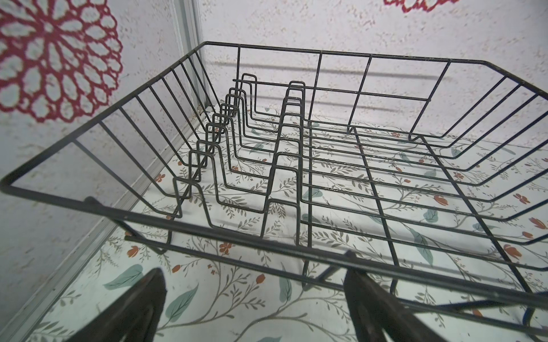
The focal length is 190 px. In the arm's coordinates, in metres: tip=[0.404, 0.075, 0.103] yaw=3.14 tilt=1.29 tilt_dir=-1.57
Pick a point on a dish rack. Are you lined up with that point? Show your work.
Dish rack: at (308, 165)
Spot straight below the gripper: (256, 326)
Error right in the image: about 0.082 m
Error up in the image: about 0.189 m
Image right, in the arm's axes = (cos(yaw), sin(yaw)) = (cos(3.14), sin(3.14)) = (-1.000, 0.002)
Image up, in the arm's axes = (-sin(yaw), cos(yaw)) = (-0.002, -1.000)
Move = error right * image right + error up * image up = 0.082 * (-1.000, 0.002) + 0.189 * (-0.002, -1.000) = (-0.082, -0.189) m
Goal = tip + move = (0.404, 0.075) + (-0.082, -0.189) = (0.322, -0.114) m
Length of the move = sqrt((-0.082)^2 + (-0.189)^2) = 0.206 m
Lined up (within 0.02 m)? 0.206 >= 0.02, so no
